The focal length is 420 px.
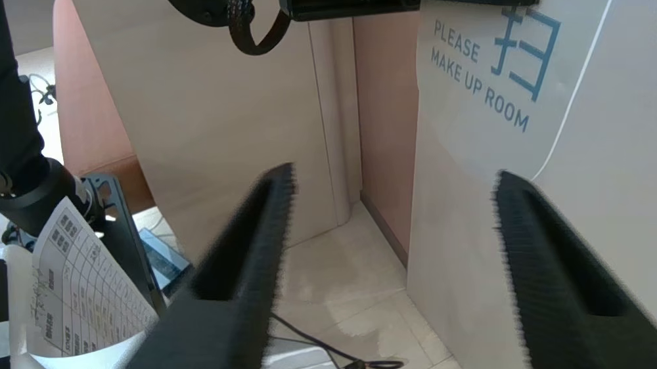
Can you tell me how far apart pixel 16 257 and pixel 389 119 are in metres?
0.655

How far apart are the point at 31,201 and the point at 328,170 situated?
2.075 feet

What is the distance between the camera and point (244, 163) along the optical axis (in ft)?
2.924

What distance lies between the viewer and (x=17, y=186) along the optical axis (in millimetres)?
439

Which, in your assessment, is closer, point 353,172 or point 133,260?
point 133,260

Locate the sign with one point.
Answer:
[493, 75]

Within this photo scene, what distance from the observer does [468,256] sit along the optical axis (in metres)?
0.598

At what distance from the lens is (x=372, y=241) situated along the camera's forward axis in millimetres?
1052

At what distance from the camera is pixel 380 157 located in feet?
3.026

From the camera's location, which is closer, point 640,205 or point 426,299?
point 640,205

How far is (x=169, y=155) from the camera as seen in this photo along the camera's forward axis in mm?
806

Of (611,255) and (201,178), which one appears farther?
(201,178)

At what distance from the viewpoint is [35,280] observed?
0.825 ft

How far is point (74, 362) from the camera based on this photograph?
0.716 feet

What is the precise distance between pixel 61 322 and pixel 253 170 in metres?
0.667

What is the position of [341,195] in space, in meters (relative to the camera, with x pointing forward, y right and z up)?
(1.081, 0.038, -0.030)

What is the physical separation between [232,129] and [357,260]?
1.430 ft

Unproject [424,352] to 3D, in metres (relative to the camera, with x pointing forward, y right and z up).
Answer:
(0.852, 0.202, -0.350)
